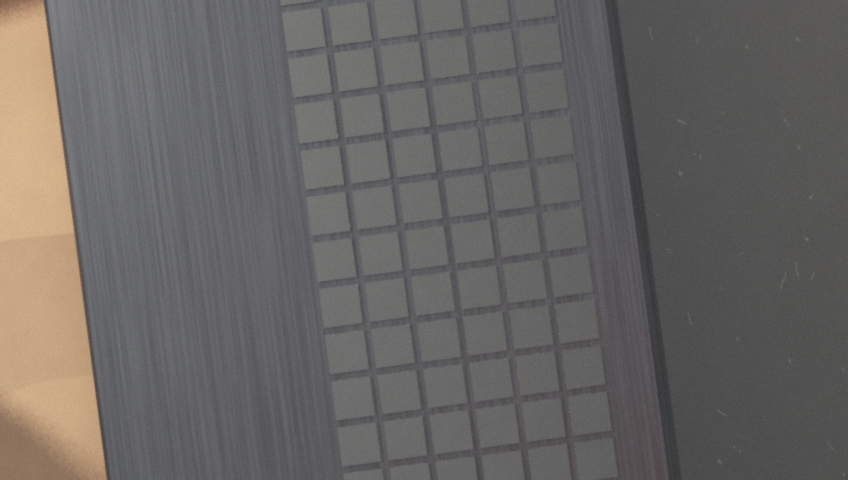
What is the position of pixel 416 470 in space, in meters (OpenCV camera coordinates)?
(-0.003, 0.094, 0.566)

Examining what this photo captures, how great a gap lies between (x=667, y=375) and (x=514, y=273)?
7.4 centimetres

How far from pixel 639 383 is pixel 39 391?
0.249 meters

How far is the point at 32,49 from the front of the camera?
1.903 feet

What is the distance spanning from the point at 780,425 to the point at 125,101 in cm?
28.8

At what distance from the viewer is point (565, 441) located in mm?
567

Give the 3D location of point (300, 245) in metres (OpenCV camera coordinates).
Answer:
(-0.051, 0.002, 0.567)

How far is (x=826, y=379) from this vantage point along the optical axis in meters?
0.474

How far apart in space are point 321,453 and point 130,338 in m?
0.091

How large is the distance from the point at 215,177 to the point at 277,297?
0.181 feet

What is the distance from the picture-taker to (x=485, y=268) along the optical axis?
566 mm

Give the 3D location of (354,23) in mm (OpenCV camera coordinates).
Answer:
(-28, -89, 567)

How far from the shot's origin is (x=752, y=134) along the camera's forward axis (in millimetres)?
493

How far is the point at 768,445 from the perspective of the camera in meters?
0.506

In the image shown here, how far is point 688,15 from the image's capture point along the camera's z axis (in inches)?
20.41

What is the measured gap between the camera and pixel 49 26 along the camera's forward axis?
0.569 meters

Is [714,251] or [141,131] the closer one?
[714,251]

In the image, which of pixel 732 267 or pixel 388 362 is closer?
pixel 732 267

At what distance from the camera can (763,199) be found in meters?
0.492

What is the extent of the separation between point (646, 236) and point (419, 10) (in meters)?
0.131
